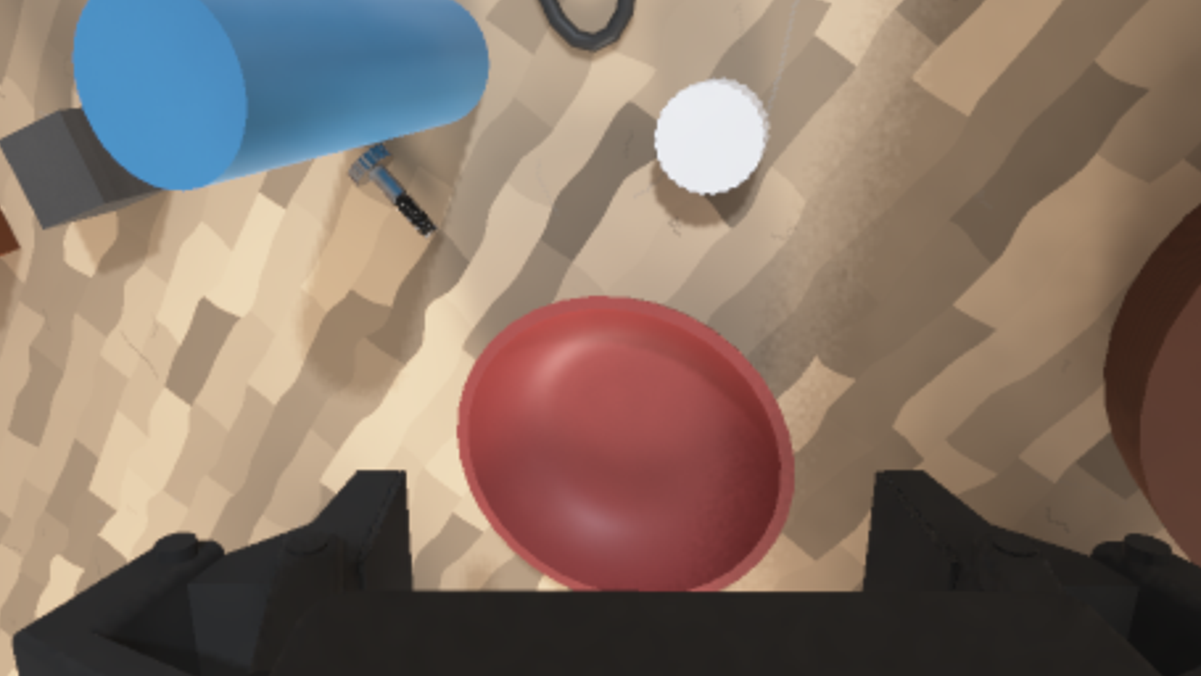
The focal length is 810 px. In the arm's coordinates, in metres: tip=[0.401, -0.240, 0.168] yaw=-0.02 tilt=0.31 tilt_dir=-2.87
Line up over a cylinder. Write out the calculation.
Cylinder: pixel (265, 72)
Going straight down, the gripper lands at: (710, 354)
Error right in the image ≈ -0.057 m
Error up in the image ≈ 0.066 m
Image right, in the arm's axes = (cos(yaw), sin(yaw)) = (cos(-0.02), sin(-0.02)) = (1.000, -0.020)
Image up, in the arm's axes = (-sin(yaw), cos(yaw)) = (0.020, 1.000)
Move = error right * image right + error up * image up = -0.057 * (1.000, -0.020) + 0.066 * (0.020, 1.000) = (-0.056, 0.067) m
Target = tip + move = (0.401, -0.240) + (-0.056, 0.067) = (0.345, -0.173) m
Length of the move = sqrt((-0.056)^2 + 0.067^2) = 0.087 m
Lined up already (within 0.02 m)? 0.087 >= 0.02, so no
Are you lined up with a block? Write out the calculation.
Block: pixel (69, 170)
Going straight down, the gripper lands at: (710, 354)
Error right in the image ≈ -0.164 m
Error up in the image ≈ 0.038 m
Image right, in the arm's axes = (cos(yaw), sin(yaw)) = (cos(-0.02), sin(-0.02)) = (1.000, -0.020)
Image up, in the arm's axes = (-sin(yaw), cos(yaw)) = (0.020, 1.000)
Move = error right * image right + error up * image up = -0.164 * (1.000, -0.020) + 0.038 * (0.020, 1.000) = (-0.163, 0.041) m
Target = tip + move = (0.401, -0.240) + (-0.163, 0.041) = (0.238, -0.199) m
Length of the move = sqrt((-0.163)^2 + 0.041^2) = 0.168 m
Lined up (within 0.02 m)? 0.168 >= 0.02, so no
